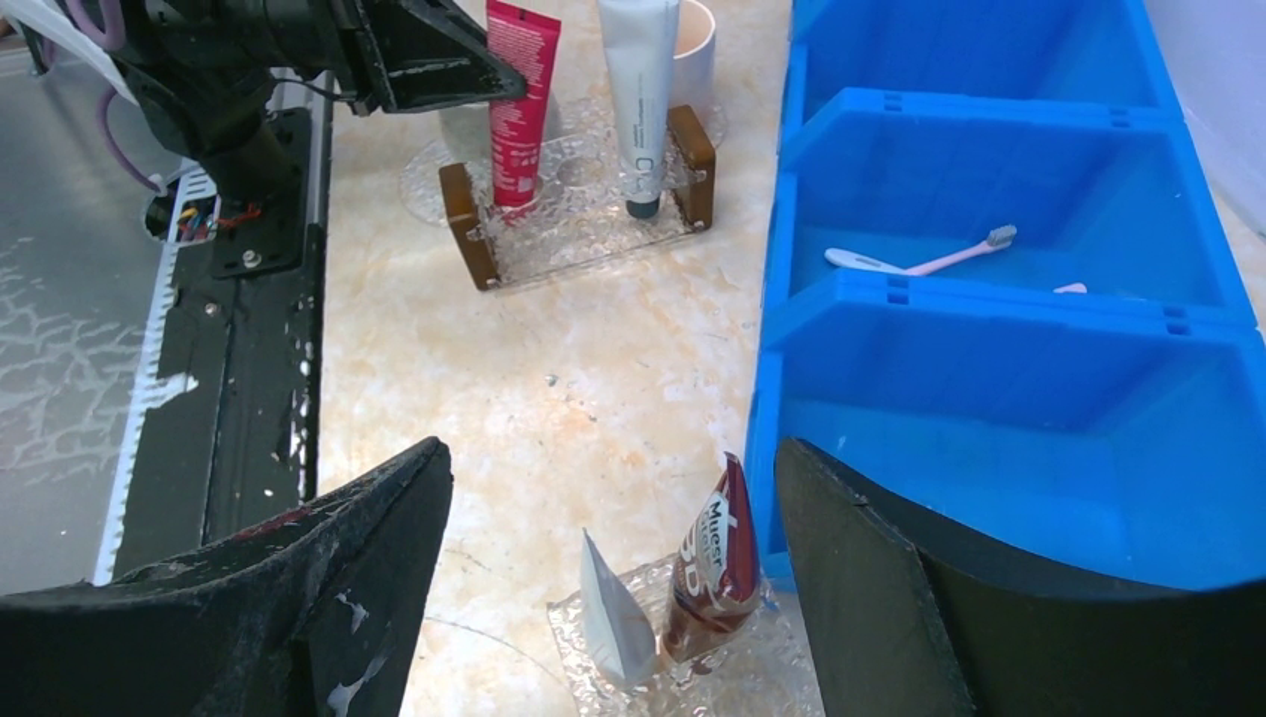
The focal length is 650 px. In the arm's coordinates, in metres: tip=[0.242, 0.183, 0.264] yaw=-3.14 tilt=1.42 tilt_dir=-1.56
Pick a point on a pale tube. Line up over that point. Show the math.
Pale tube: at (644, 123)
Where the gripper would land: (637, 634)
Offset right in the image: about 0.007 m
Offset up in the image: about 0.299 m
Image right, in the arm's axes = (cos(yaw), sin(yaw)) = (cos(-3.14), sin(-3.14)) = (-1.000, -0.002)
Image up, in the arm's axes = (-sin(yaw), cos(yaw)) = (0.002, -1.000)
Move = offset right * image right + offset up * image up = 0.007 * (-1.000, -0.002) + 0.299 * (0.002, -1.000) = (-0.006, -0.299) m
Target = tip + move = (0.242, 0.183) + (-0.006, -0.299) = (0.236, -0.116) m
Distance to move = sqrt((-0.006)^2 + (-0.299)^2) = 0.299 m
Lined up before moving (within 0.02 m)? 0.299 >= 0.02, so no
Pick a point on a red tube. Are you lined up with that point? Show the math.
Red tube: at (524, 30)
Where the gripper would land: (637, 634)
Offset right in the image: about -0.061 m
Offset up in the image: about 0.292 m
Image right, in the arm's axes = (cos(yaw), sin(yaw)) = (cos(-3.14), sin(-3.14)) = (-1.000, -0.002)
Image up, in the arm's axes = (-sin(yaw), cos(yaw)) = (0.002, -1.000)
Move = offset right * image right + offset up * image up = -0.061 * (-1.000, -0.002) + 0.292 * (0.002, -1.000) = (0.062, -0.292) m
Target = tip + move = (0.242, 0.183) + (0.062, -0.292) = (0.304, -0.109) m
Distance to move = sqrt(0.062^2 + (-0.292)^2) = 0.299 m
Lined up (within 0.02 m)? 0.299 >= 0.02, so no
